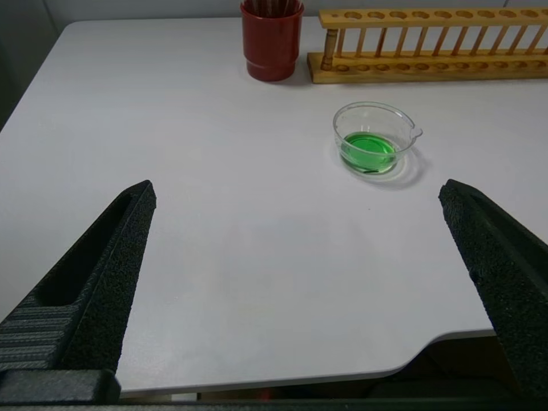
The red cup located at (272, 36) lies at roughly 45.8 cm from the camera.
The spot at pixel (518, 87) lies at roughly 50.5 cm from the camera.
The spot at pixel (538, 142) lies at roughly 43.5 cm from the camera.
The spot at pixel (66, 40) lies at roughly 56.6 cm from the camera.
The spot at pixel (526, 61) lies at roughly 51.9 cm from the camera.
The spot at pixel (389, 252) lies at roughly 33.5 cm from the camera.
